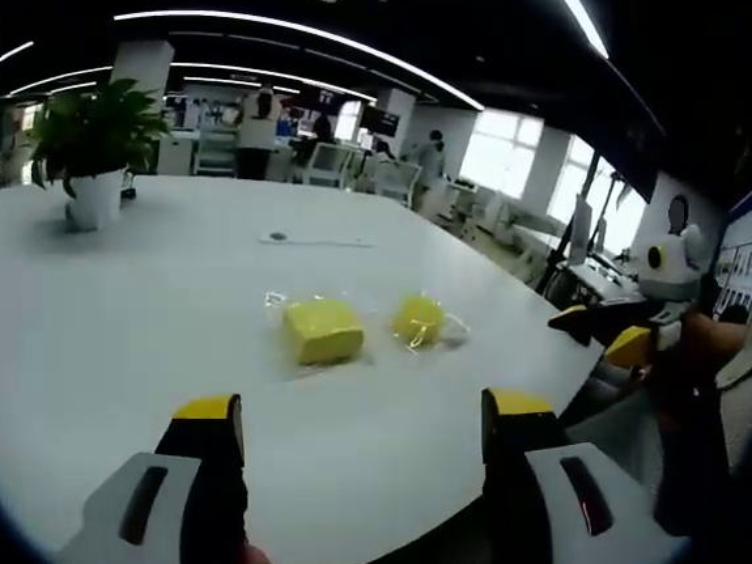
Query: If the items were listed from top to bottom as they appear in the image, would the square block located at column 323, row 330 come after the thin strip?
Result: yes
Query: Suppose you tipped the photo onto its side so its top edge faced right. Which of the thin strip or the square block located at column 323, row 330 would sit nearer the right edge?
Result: the thin strip
